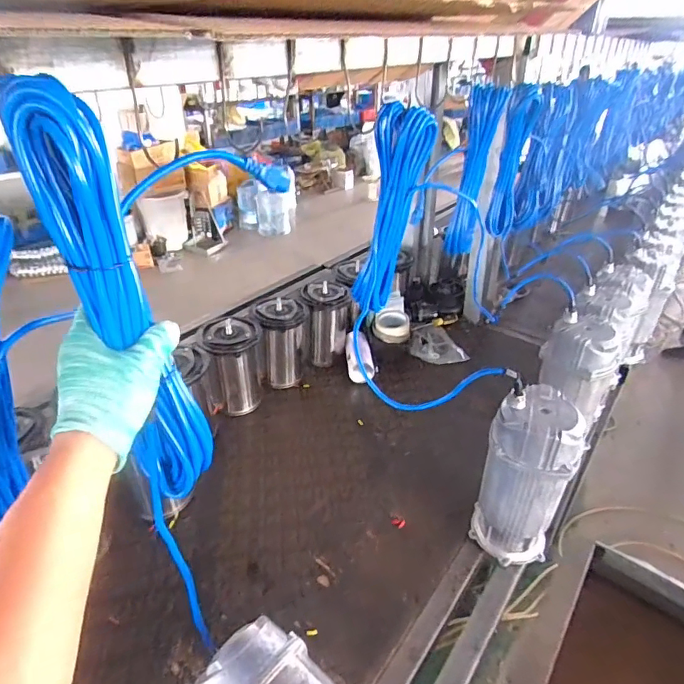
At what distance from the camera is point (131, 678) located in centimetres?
67.5

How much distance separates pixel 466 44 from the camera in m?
1.210

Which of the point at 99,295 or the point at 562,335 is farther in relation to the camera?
the point at 562,335

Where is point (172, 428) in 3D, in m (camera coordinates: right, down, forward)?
(-0.159, 0.082, 0.446)

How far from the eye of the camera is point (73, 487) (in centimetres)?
32.9

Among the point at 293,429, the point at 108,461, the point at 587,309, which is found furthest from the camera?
the point at 293,429

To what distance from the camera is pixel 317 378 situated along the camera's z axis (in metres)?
1.306

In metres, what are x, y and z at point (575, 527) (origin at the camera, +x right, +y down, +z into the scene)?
(0.961, 0.763, 1.946)

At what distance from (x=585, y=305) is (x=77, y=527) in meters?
1.005

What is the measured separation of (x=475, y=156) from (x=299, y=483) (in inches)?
31.78

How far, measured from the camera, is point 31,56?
15.21 inches

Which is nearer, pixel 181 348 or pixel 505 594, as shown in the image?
pixel 505 594

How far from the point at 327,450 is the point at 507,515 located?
406 millimetres

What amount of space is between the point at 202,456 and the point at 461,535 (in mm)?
595

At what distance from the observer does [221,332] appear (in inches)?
42.40

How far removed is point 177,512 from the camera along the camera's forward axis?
35.31 inches

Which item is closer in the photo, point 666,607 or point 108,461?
point 108,461

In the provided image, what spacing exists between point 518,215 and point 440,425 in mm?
669

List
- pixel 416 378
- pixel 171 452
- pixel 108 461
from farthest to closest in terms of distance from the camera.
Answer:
pixel 416 378
pixel 171 452
pixel 108 461

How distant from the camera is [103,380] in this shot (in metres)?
0.367

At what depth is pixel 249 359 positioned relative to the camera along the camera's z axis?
3.647 feet

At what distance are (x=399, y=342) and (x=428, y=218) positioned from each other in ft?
1.622

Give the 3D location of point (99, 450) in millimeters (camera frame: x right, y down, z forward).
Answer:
(-180, 81, 352)
